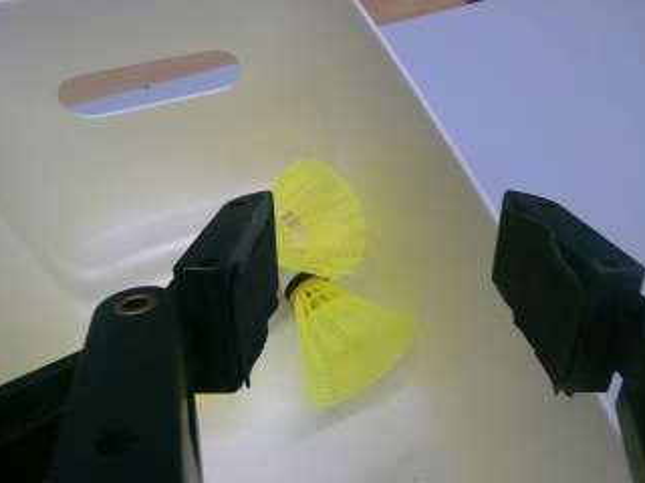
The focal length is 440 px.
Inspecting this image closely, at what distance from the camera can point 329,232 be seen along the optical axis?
9.78 inches

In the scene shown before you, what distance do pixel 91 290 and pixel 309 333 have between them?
13.9 cm

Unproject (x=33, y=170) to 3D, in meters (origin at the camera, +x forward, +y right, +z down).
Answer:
(0.224, -0.141, -0.035)

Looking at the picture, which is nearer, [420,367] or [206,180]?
[420,367]

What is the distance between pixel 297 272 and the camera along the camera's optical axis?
0.252 m

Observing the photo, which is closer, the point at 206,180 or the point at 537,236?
the point at 537,236

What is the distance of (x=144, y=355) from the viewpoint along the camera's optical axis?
0.064 metres

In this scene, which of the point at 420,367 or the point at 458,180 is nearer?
the point at 458,180

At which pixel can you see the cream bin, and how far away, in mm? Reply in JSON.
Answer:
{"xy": [21, 212], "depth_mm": 229}

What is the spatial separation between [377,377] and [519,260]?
0.169 m

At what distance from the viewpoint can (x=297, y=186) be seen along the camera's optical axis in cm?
23.4

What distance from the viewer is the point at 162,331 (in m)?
0.068

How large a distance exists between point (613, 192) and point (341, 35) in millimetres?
261

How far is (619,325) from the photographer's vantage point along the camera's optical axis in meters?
0.074

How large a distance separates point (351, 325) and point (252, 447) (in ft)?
0.284

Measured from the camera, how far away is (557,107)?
1.192ft

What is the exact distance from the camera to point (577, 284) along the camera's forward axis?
75mm

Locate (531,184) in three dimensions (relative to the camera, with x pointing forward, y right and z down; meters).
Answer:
(0.326, 0.161, -0.044)
